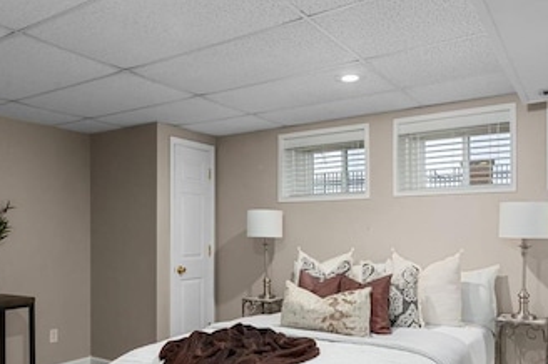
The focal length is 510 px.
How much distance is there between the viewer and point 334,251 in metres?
4.49

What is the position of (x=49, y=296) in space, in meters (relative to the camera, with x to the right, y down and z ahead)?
(-2.10, 1.09, 4.76)

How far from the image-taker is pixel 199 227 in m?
5.07

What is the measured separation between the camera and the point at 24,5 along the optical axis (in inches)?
95.8

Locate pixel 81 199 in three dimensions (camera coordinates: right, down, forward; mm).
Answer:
(-1913, 195, 5155)

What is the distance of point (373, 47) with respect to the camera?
9.51 feet

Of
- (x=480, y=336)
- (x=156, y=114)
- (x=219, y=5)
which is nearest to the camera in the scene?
(x=219, y=5)

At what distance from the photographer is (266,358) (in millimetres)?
2447

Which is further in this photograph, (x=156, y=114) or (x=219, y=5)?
(x=156, y=114)

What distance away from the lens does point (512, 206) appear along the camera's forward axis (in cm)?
331

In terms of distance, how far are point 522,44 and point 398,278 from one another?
5.47 feet

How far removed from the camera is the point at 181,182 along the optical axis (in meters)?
4.91

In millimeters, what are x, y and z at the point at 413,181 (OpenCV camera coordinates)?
(1169, 5, 4223)

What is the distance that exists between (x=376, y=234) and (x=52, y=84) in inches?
107

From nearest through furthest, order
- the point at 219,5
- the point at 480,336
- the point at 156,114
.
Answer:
the point at 219,5
the point at 480,336
the point at 156,114

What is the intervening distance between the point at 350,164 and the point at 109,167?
235 centimetres

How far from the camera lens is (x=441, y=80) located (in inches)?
137

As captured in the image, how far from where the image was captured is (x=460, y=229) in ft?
12.8

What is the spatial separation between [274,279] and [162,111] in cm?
183

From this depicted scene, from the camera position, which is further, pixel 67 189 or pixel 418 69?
pixel 67 189

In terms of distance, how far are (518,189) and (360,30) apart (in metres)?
1.89

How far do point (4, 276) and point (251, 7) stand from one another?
3.42 m

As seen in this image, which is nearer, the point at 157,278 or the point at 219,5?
the point at 219,5
